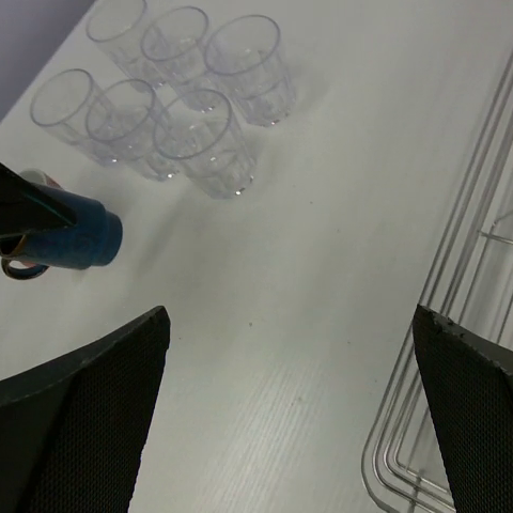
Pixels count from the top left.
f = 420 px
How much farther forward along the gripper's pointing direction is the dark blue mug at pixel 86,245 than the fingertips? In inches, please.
6.0 inches more.
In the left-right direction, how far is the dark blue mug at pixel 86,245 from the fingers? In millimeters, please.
I'd say 169 millimeters to the left.
